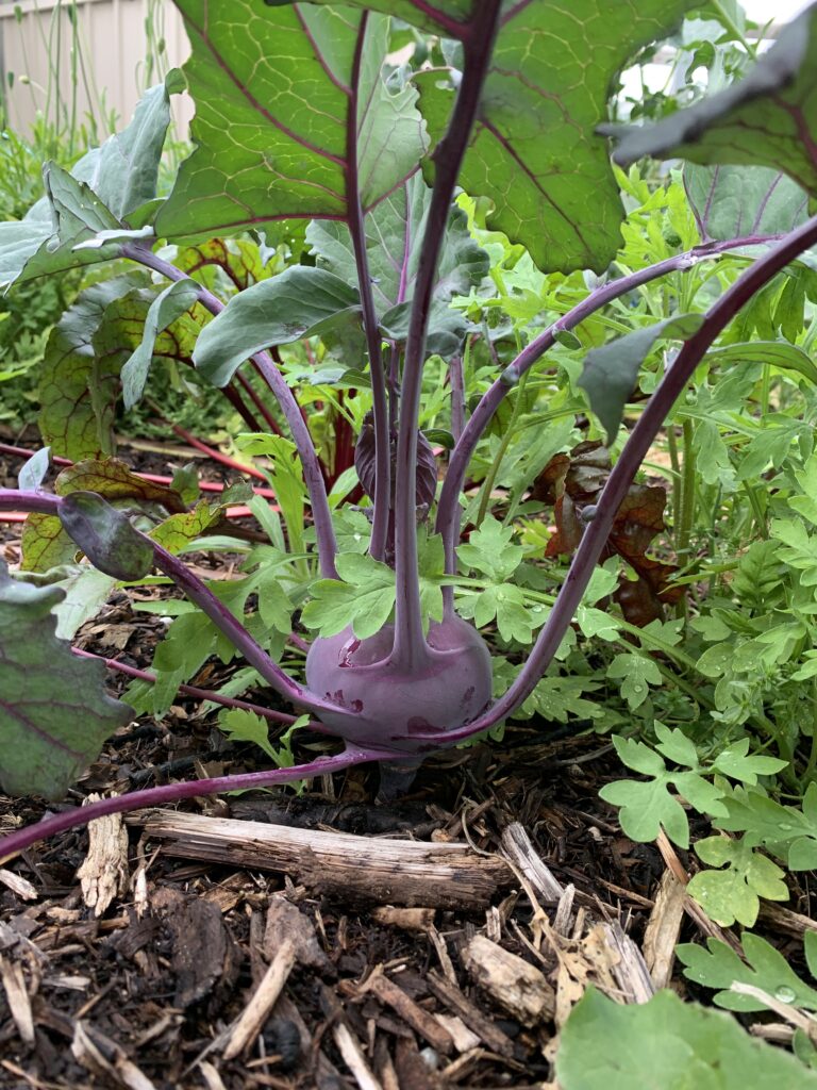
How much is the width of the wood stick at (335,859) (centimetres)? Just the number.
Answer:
1.9
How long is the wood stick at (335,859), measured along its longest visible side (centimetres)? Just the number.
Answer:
12.5
